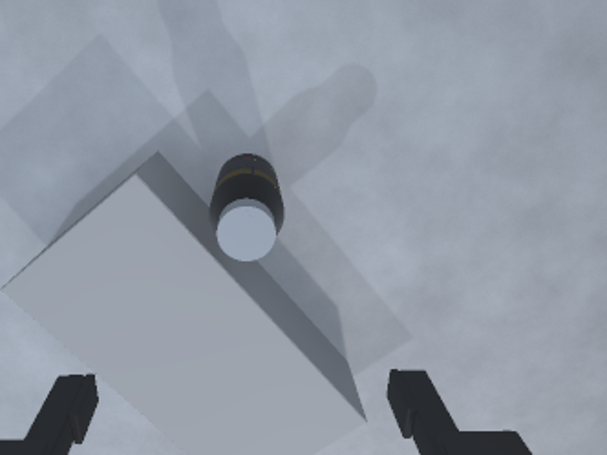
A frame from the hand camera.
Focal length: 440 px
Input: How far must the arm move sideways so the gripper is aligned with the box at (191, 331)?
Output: left by 3.3cm
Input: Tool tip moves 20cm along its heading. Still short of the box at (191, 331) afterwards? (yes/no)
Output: no
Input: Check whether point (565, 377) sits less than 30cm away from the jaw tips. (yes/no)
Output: no
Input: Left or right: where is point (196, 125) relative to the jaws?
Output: left
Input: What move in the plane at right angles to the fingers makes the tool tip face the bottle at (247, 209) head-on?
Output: right by 0.3cm, then up by 1.1cm
